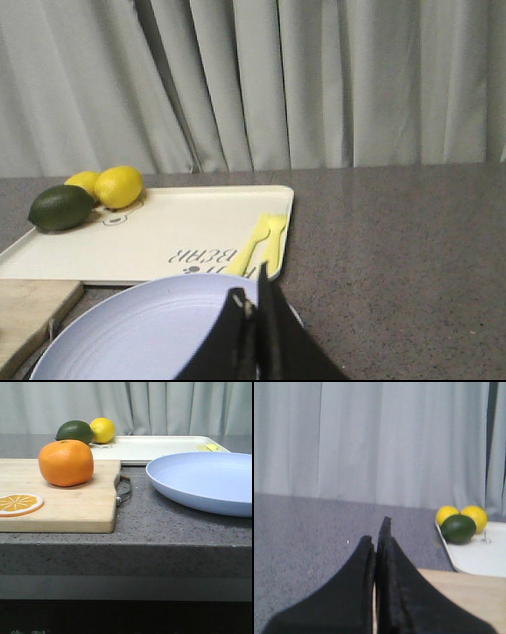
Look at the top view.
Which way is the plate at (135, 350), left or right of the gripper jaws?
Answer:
left
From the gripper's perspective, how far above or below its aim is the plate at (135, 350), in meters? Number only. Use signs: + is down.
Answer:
0.199
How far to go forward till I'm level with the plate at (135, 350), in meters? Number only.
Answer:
0.228
